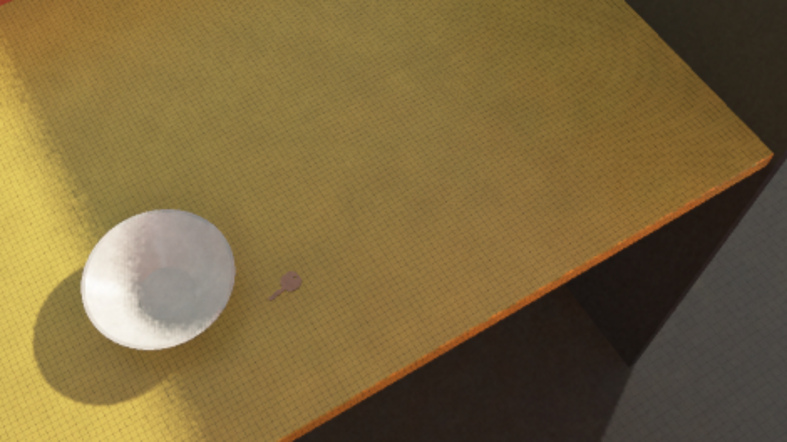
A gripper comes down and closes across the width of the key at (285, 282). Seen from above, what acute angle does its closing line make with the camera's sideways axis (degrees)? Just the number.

46

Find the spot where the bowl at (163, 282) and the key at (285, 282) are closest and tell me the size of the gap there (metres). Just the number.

0.058

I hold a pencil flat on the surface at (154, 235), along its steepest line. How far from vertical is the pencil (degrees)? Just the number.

49

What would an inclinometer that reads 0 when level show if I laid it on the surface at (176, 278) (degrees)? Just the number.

1

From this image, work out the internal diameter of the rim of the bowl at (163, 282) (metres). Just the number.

0.178

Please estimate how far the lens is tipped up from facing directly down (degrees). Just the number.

29

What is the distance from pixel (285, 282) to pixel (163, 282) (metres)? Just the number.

0.155

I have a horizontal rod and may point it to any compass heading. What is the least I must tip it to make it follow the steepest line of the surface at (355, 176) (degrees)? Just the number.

0

